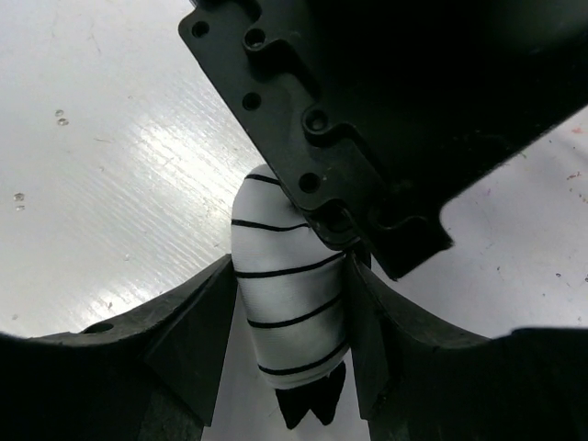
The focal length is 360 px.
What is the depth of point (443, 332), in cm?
7.2
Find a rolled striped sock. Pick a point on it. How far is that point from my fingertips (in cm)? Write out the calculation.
Where the fingertips would meet: pixel (288, 263), depth: about 14.9 cm
Rolled striped sock: pixel (289, 341), depth: about 12.0 cm
Ahead = object depth - fingertip depth = 12.0 - 14.9 = -2.9 cm
Right of the fingertips: about 0.1 cm
Down from the fingertips: about 2.2 cm
Straight-line distance = sqrt(ahead^2 + right^2 + down^2) = sqrt((-2.9)^2 + 0.1^2 + 2.2^2) = 3.6 cm
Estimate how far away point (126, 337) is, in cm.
6.5
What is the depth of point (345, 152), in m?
0.063
